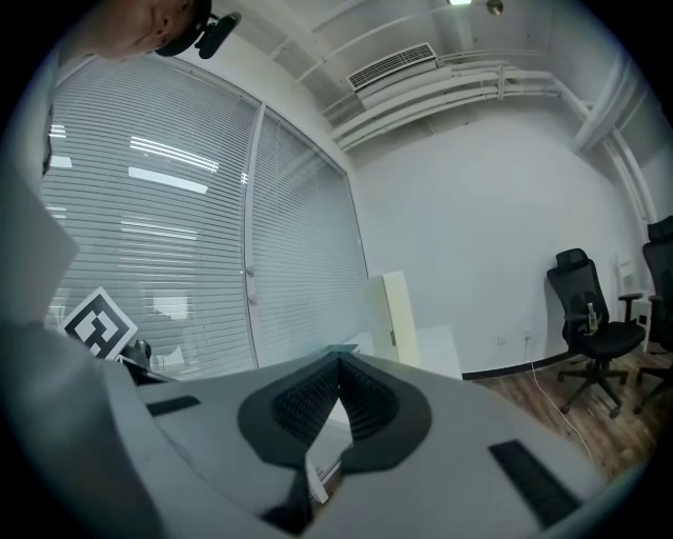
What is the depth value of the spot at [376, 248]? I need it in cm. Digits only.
150.8
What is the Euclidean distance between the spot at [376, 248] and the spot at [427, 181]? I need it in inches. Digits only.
33.7
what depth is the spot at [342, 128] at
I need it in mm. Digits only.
1380
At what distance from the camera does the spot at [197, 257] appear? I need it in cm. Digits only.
41.3
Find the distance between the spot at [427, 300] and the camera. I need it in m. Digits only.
1.269
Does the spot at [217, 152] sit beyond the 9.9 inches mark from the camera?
Yes.
